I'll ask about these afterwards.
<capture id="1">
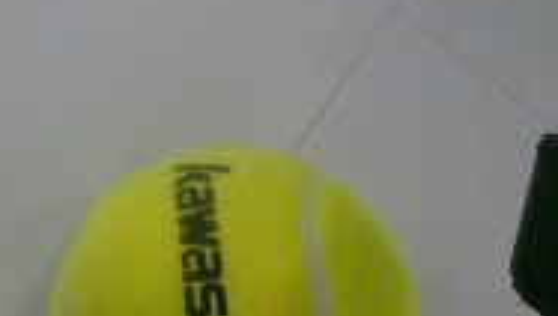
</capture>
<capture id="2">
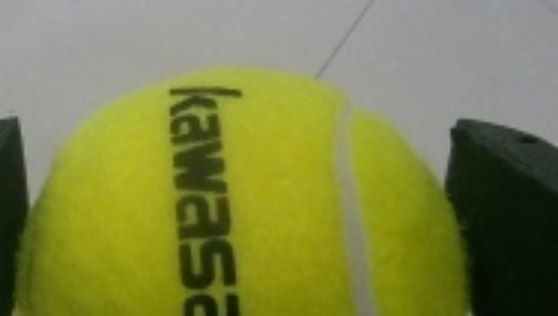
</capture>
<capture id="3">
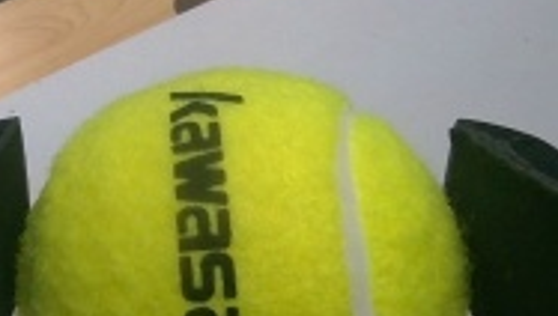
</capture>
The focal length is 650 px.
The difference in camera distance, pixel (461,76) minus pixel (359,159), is 36.2 cm.
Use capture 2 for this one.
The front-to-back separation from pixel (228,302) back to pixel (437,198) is 2.1 cm.
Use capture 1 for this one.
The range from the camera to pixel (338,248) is 9.9 cm.
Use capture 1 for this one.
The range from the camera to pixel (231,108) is 17.2 cm.
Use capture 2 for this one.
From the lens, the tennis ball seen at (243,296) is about 6.2 cm away.
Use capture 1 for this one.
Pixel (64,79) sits 16.0 cm from the camera.
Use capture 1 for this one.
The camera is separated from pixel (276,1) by 19.0 cm.
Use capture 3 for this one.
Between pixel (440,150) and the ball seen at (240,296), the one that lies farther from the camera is pixel (440,150).
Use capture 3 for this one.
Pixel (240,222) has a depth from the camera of 6.4 cm.
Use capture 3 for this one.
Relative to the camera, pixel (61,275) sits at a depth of 6.8 cm.
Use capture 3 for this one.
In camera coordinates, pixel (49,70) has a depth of 41.1 cm.
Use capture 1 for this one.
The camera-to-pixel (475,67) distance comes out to 20.4 cm.
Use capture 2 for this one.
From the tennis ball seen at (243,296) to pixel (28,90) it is 8.7 cm.
